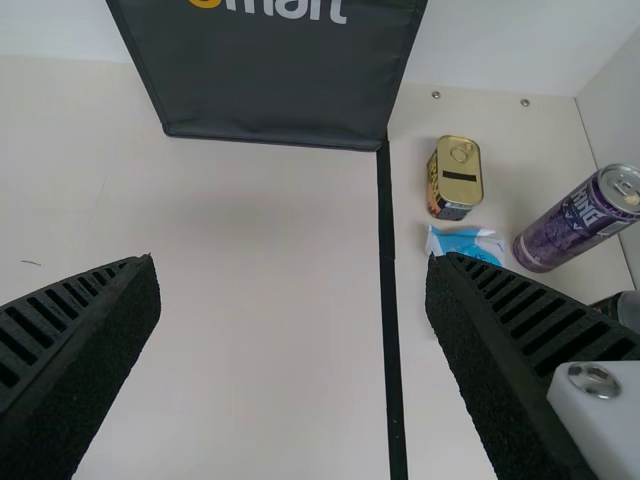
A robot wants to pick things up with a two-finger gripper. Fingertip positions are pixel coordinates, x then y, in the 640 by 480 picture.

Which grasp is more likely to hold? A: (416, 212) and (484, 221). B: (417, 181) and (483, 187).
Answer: B

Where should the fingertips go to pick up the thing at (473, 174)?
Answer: [[416, 197], [485, 209]]

